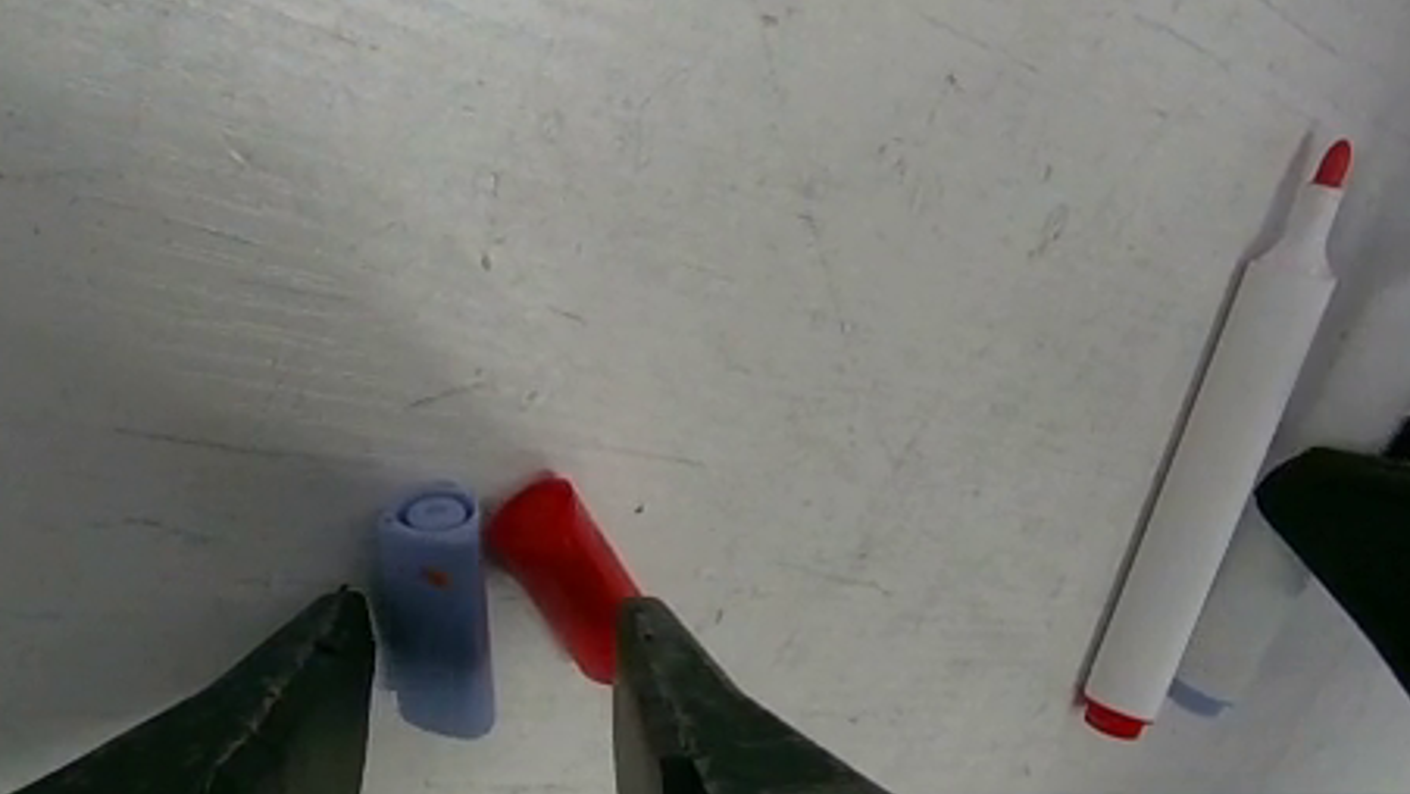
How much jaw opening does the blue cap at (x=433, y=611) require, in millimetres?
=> 13
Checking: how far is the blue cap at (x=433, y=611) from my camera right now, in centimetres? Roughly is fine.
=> 15
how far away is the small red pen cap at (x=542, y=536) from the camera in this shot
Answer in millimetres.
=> 150
